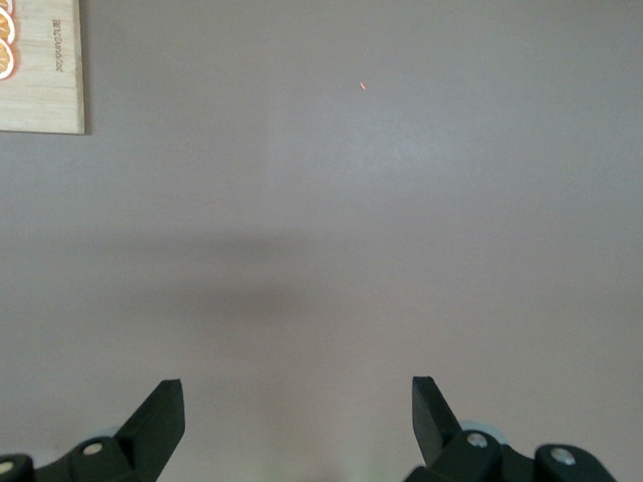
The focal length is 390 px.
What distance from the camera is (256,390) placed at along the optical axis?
65.1 centimetres

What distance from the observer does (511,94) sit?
0.582 meters

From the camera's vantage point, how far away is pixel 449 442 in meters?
0.113

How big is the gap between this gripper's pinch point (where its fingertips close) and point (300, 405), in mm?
539

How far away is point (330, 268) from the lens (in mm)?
621

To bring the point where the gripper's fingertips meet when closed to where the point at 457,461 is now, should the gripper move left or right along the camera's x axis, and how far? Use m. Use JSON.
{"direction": "right", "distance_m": 0.046}

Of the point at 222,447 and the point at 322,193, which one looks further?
the point at 222,447

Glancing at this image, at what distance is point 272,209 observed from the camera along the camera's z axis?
60.5 centimetres

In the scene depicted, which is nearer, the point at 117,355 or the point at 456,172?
the point at 456,172

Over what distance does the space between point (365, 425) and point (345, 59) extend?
1.944 ft

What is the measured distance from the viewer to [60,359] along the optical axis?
0.640 metres

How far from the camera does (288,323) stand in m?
0.634

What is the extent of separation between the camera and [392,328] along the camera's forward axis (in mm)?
637

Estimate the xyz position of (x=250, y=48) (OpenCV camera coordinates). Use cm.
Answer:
(-10.8, -28.5, 56.8)

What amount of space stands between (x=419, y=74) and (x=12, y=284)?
2.354ft

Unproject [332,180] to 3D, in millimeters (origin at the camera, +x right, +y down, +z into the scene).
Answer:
(12, -96, 599)

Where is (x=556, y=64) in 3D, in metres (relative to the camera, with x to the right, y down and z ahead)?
(0.347, -0.266, 0.575)

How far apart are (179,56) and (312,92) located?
20.3 centimetres

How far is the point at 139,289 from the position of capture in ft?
2.042

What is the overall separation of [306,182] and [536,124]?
0.361 meters

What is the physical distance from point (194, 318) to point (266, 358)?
0.444 ft

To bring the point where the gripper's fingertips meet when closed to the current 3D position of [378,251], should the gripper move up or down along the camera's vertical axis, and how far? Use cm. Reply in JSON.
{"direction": "up", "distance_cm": 4.6}

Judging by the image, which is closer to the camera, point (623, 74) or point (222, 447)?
point (623, 74)

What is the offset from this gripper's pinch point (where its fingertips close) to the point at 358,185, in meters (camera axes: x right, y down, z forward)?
(0.063, -0.148, 0.437)

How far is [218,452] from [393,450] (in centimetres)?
30.4
